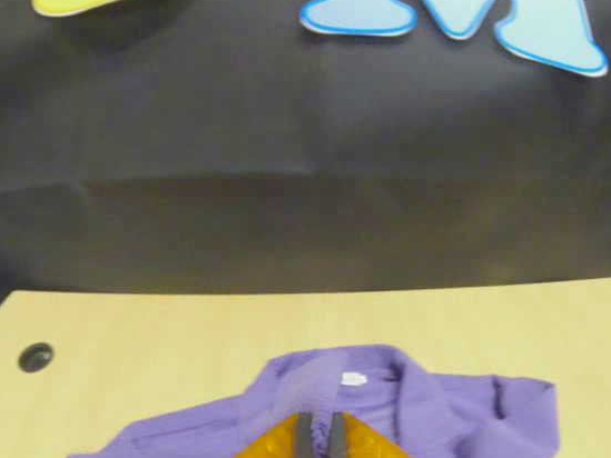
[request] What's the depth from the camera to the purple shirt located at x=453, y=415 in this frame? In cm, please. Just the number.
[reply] 25.1
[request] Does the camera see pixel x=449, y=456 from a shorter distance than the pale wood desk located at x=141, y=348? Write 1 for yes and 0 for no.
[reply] 1
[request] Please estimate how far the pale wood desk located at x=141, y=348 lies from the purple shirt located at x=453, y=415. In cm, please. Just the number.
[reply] 34.3
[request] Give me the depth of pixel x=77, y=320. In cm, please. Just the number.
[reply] 40.3
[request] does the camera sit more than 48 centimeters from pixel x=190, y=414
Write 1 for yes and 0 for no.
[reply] 0
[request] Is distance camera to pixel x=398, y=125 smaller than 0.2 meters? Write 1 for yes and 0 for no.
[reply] 0
